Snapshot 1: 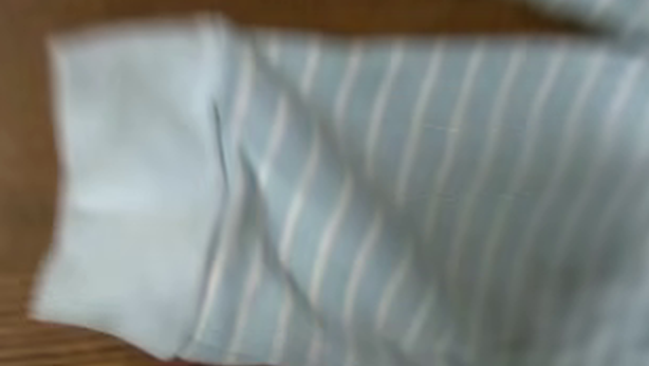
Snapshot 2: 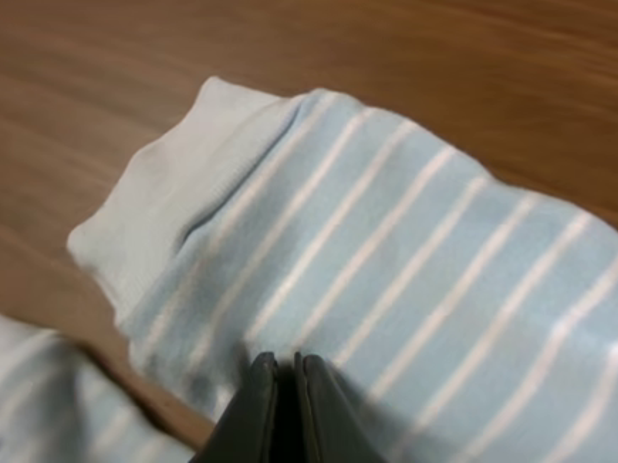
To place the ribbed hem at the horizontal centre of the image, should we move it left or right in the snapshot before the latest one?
right
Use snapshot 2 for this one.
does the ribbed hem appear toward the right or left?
left
